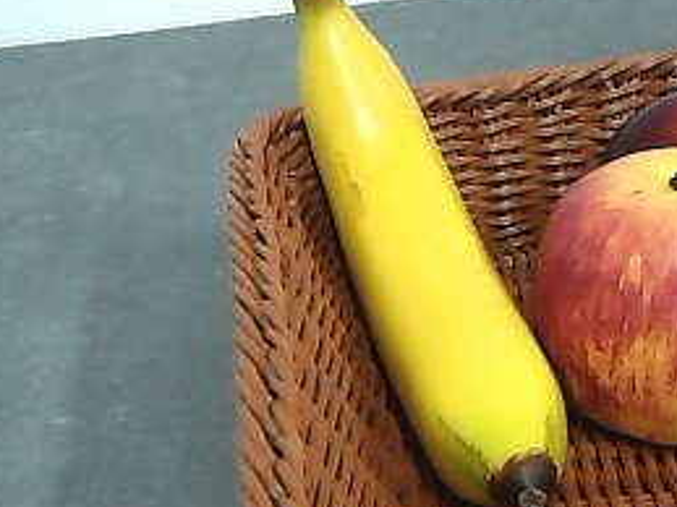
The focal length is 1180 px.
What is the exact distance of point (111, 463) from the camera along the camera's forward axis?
0.340m

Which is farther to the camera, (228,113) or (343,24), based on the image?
(228,113)

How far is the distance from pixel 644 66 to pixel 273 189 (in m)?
0.137

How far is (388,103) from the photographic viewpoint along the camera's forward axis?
36.1 centimetres

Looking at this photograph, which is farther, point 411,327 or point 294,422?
point 411,327

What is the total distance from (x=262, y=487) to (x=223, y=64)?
1.501 feet

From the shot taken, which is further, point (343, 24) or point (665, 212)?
point (343, 24)

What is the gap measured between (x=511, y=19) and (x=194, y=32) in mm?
184

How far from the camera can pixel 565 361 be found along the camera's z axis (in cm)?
30.5

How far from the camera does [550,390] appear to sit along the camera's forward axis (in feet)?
0.903

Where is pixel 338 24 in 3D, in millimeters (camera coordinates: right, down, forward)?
(0, -69, 366)

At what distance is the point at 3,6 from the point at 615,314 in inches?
20.02

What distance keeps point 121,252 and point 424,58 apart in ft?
0.764

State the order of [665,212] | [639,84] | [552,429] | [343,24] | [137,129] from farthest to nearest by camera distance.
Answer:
[137,129]
[639,84]
[343,24]
[665,212]
[552,429]

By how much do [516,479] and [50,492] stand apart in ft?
0.470

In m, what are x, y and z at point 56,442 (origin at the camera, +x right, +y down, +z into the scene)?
(-0.085, 0.057, 0.352)

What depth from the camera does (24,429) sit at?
0.359 meters

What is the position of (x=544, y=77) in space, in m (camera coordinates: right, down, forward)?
(0.068, -0.058, 0.403)

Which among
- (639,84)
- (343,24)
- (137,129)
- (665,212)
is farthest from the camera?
(137,129)

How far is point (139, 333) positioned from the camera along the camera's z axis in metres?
0.404

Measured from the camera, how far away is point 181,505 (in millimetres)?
320

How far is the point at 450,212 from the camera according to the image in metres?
0.340

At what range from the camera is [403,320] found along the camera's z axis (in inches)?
12.12
